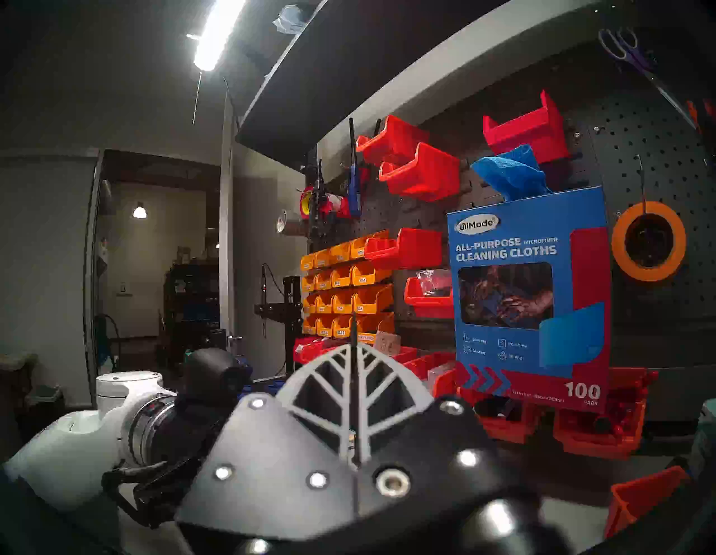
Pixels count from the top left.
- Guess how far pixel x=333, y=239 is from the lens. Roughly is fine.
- 98cm
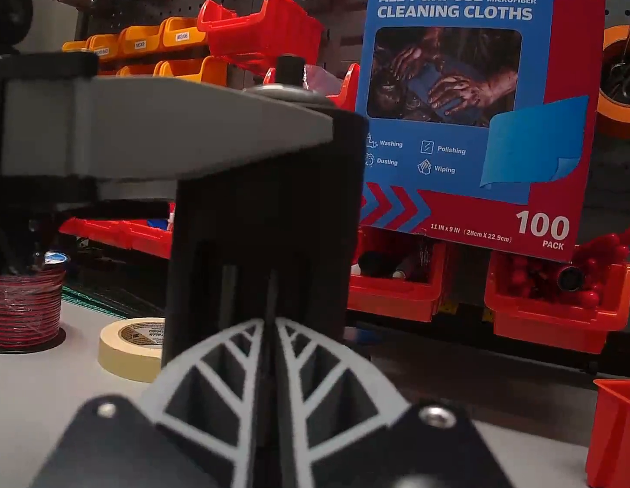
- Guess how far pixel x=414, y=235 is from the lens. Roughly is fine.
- 41cm
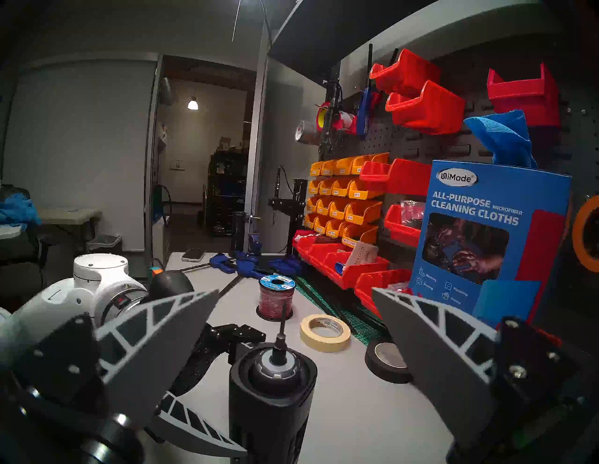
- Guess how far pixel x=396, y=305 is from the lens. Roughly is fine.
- 9cm
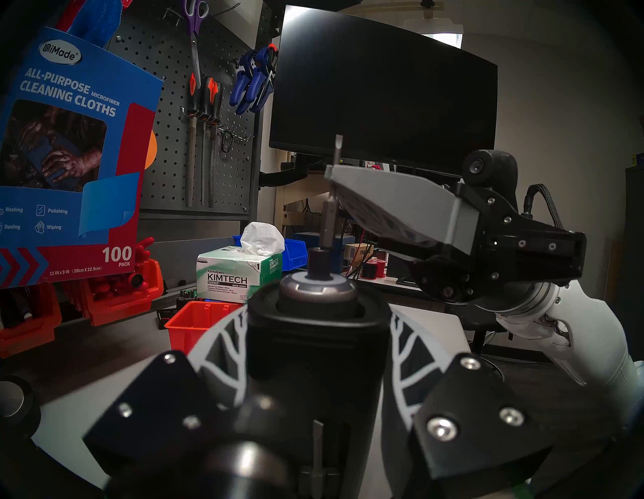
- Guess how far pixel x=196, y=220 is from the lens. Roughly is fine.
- 62cm
